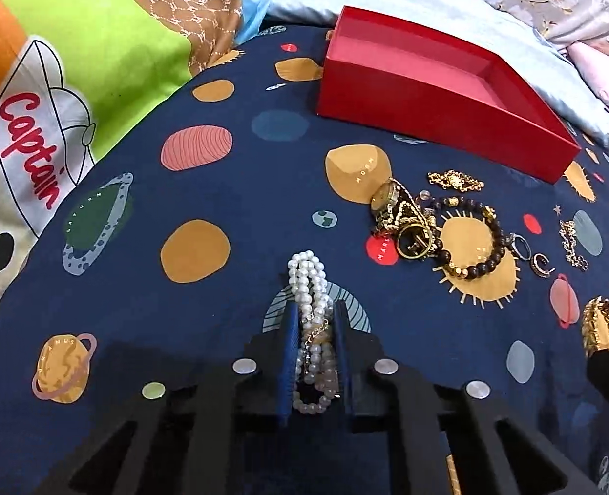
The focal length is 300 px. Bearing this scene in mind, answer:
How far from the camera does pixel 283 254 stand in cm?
14.6

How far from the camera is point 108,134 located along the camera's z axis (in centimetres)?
18.1

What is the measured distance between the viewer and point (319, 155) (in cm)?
18.8

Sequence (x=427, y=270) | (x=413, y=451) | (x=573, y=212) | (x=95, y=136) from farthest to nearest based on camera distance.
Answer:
(x=573, y=212), (x=95, y=136), (x=427, y=270), (x=413, y=451)

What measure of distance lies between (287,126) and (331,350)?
15.7 centimetres

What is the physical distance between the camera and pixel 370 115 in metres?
0.206

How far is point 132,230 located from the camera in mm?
142

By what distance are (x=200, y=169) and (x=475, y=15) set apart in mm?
1018

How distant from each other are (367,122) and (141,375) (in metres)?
0.217

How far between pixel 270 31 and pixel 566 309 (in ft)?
1.490

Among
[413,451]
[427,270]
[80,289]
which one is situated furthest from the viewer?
[427,270]

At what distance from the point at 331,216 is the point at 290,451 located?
0.388 ft

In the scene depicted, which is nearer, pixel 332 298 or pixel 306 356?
pixel 306 356

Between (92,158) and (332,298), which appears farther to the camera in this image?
(92,158)

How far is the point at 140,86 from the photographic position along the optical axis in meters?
0.190

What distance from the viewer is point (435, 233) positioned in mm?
165

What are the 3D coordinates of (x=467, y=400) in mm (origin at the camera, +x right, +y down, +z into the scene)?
(41, 39, 61)

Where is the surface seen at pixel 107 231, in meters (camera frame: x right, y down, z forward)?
(-0.108, -0.007, 0.139)

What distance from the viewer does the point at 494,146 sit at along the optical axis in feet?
0.664

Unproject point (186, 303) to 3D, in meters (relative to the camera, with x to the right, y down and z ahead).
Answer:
(-0.052, 0.026, 0.125)

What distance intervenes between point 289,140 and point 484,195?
0.147 metres

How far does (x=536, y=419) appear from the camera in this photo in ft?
0.346

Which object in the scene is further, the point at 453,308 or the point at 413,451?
the point at 453,308
